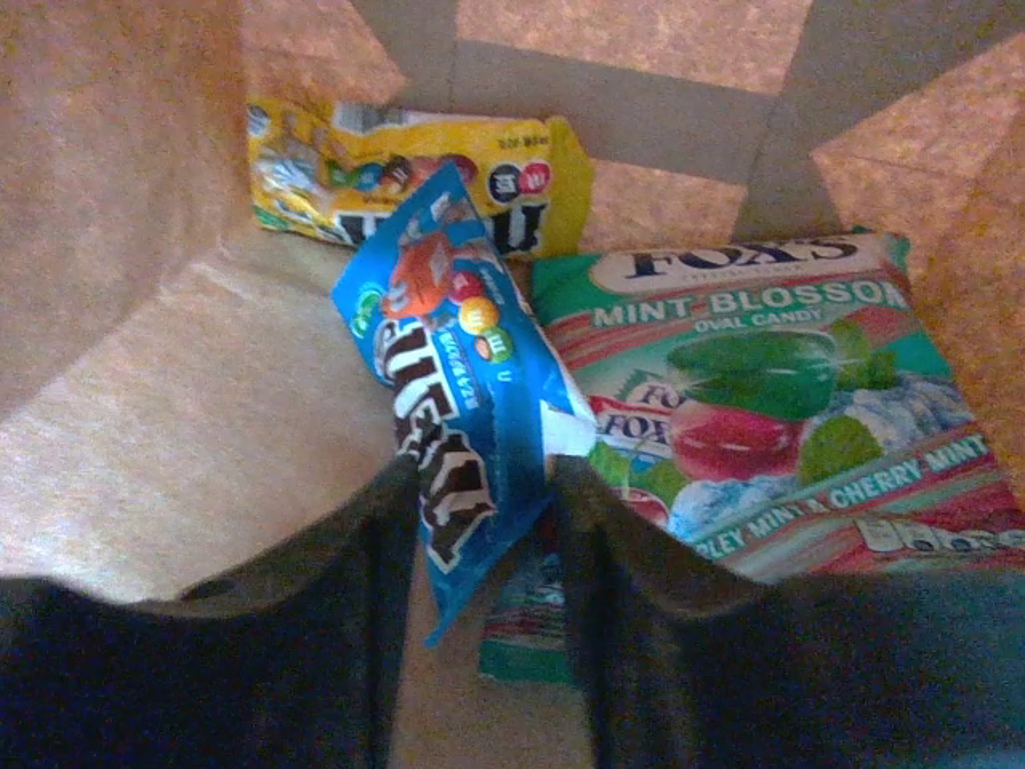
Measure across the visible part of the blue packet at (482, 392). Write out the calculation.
Physical size ~ 5.0 cm
Endpoints: (397, 416), (565, 370)
Size in the image = sqrt((565 - 397)**2 + (416 - 370)**2) = 174 px
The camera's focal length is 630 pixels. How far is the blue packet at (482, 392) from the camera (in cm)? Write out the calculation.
Depth = focal length * physical size / size in the image = 630 * 5.0 / 174 = 18.1 cm
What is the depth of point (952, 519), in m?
0.16
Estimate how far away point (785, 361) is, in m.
0.18
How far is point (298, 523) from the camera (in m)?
0.17
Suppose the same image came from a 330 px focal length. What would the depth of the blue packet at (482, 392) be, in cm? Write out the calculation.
Depth = focal length * physical size / size in the image = 330 * 5.0 / 174 = 9.5 cm
